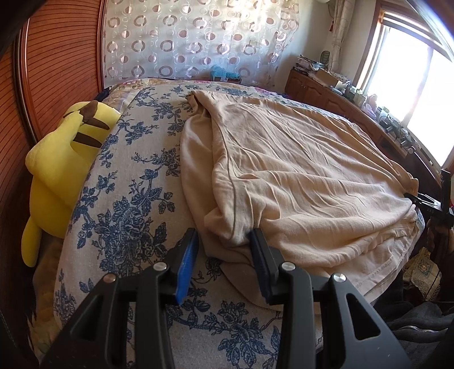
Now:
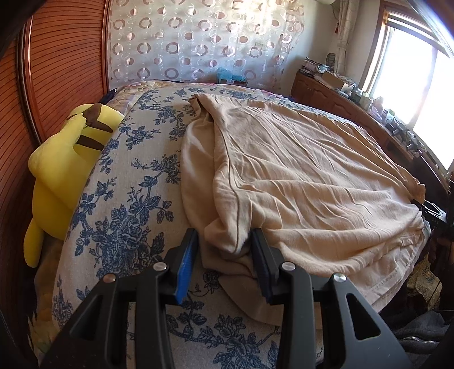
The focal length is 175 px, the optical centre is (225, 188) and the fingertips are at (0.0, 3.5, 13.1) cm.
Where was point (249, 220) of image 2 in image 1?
[247, 208]
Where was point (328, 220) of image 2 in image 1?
[323, 209]
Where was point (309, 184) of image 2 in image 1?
[304, 175]
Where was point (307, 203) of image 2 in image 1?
[302, 194]
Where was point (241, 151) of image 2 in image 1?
[238, 145]
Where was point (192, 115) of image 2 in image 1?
[189, 111]
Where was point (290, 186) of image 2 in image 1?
[286, 177]
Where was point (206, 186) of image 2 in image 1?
[205, 177]
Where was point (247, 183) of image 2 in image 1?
[245, 174]
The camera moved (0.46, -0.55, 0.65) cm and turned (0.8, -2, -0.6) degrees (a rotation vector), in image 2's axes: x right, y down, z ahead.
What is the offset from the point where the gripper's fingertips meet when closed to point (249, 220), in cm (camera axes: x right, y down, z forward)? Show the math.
Same point in image 1: (247, 208)
Lens distortion: small
Without the rotation = (247, 208) rotated by (-0.8, 2, 0.6) degrees = (253, 211)
Parallax in y = 211 - 220 = -9 px, too small to triangulate
Depth by eye: about 11.8 cm
Right of the camera = (x - centre x) * depth / focal length = (249 - 225) * 11.8 / 175 = 1.6 cm
Down from the camera = (y - centre y) * depth / focal length = (220 - 188) * 11.8 / 175 = 2.2 cm
Offset = (right, down, depth) - fingertips = (1.6, 2.2, 11.8) - (0.0, 3.5, 13.1) = (1.6, -1.3, -1.3) cm
Between the fingers? maybe
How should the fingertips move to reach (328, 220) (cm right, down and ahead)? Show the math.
Same point in image 1: (323, 209)
Lens distortion: too large to triangulate
Depth by eye: about 14.1 cm
Right of the camera: about 9.6 cm
Down from the camera: about 3.0 cm
Offset = (right, down, depth) - fingertips = (9.6, 3.0, 14.1) - (0.0, 3.5, 13.1) = (9.6, -0.5, 1.0) cm
Between the fingers? no
